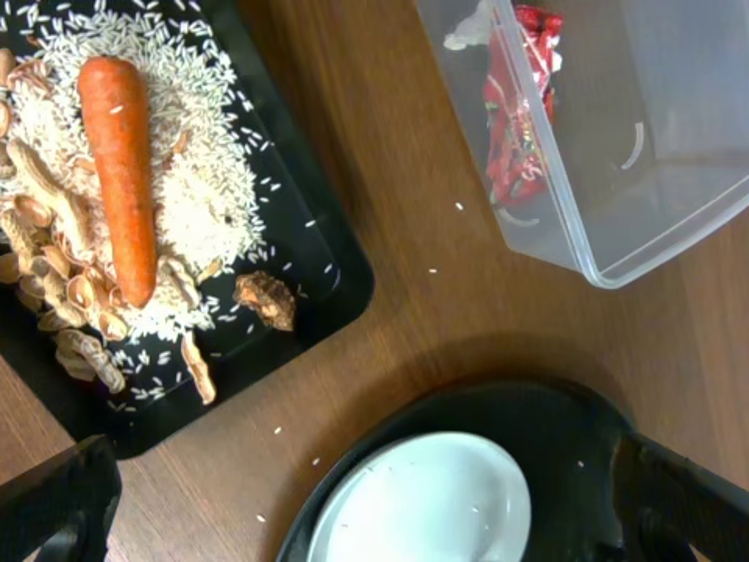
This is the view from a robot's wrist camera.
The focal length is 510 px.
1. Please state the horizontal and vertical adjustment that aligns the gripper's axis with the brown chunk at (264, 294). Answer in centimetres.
6.2 centimetres to the left, then 6.9 centimetres down
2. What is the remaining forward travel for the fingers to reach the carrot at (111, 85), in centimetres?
Around 19.5 centimetres
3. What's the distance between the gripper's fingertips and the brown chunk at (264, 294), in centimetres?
Around 22.2 centimetres
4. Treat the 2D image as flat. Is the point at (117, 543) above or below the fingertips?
Below
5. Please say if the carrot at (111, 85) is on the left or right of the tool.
Left
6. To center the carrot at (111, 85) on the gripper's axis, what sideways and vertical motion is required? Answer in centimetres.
12.7 centimetres to the left, then 5.0 centimetres up
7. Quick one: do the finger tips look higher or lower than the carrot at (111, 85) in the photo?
Lower
